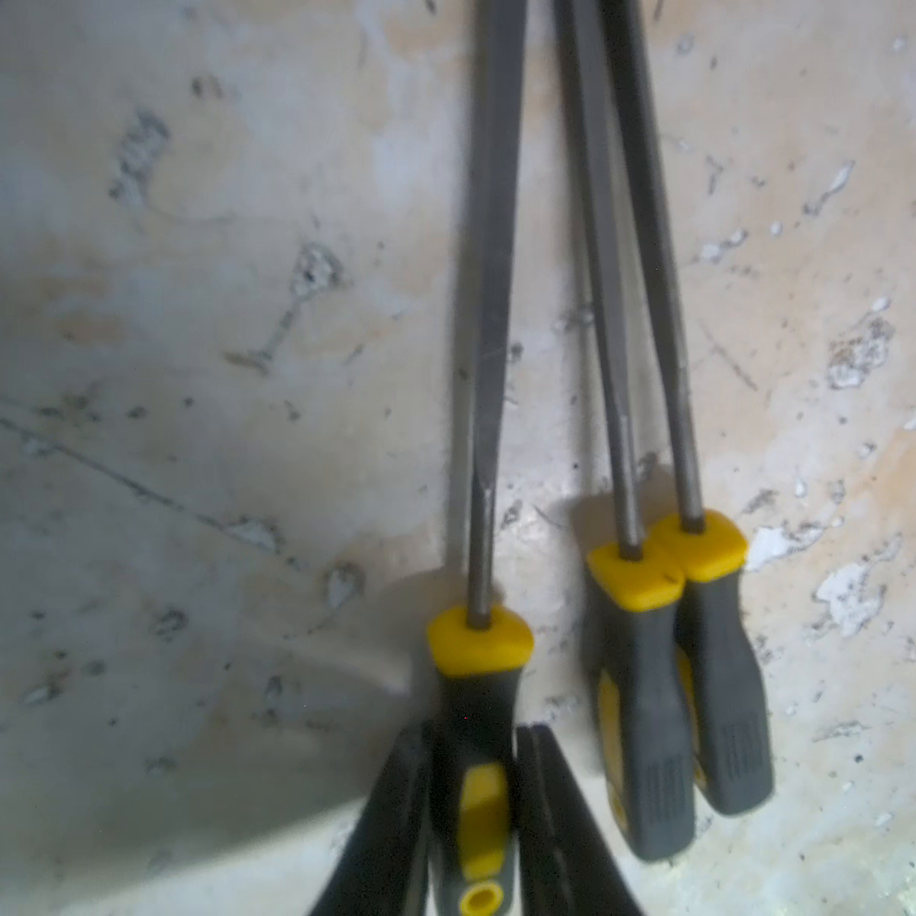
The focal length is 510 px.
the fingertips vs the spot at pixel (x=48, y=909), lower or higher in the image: higher
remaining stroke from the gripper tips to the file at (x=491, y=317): 1.2 cm
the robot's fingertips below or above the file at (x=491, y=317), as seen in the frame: below
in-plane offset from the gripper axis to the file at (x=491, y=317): 0.1 cm to the right, 7.2 cm up
